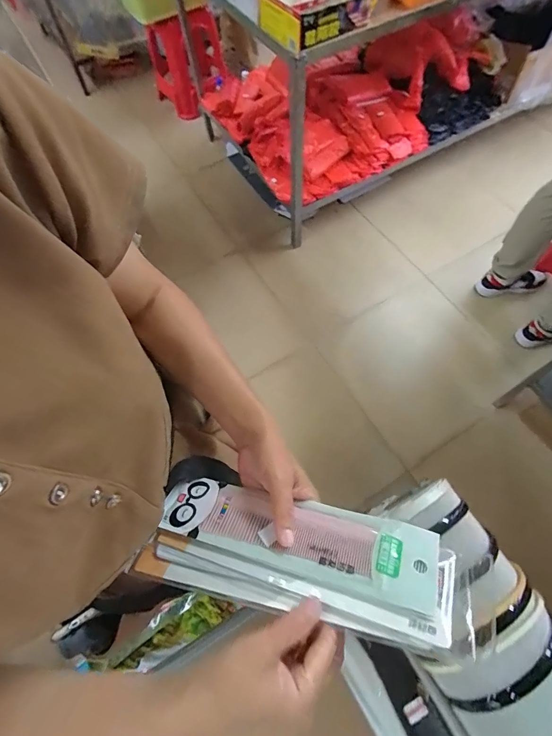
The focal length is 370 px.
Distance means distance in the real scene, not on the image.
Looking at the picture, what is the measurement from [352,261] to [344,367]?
0.49 metres

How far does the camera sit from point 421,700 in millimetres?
423

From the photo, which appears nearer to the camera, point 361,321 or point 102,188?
point 102,188

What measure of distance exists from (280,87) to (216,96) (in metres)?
0.34

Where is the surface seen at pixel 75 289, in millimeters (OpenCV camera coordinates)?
(-111, -43, 205)

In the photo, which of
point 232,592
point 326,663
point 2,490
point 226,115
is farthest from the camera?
point 226,115

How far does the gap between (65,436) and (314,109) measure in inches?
79.58

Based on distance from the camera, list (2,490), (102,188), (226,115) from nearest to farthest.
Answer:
(2,490) → (102,188) → (226,115)

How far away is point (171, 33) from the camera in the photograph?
6.101 feet

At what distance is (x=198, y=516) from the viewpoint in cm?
35.3

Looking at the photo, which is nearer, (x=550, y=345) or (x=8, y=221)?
(x=8, y=221)

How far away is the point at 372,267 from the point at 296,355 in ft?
1.72

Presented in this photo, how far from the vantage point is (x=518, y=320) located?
143.4cm

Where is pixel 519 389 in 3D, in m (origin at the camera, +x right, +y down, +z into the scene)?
(0.767, 0.066, 1.172)

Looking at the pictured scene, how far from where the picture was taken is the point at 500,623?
0.36m

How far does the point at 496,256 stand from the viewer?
1425 millimetres

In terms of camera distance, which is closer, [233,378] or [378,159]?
[233,378]

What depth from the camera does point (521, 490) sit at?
1270 millimetres

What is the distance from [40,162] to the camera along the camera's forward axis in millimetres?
184

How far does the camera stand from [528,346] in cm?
141.6

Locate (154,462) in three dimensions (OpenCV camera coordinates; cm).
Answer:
(-10.5, 8.1, 31.9)

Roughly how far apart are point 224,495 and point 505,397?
1.30 m

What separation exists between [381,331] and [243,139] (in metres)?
1.08
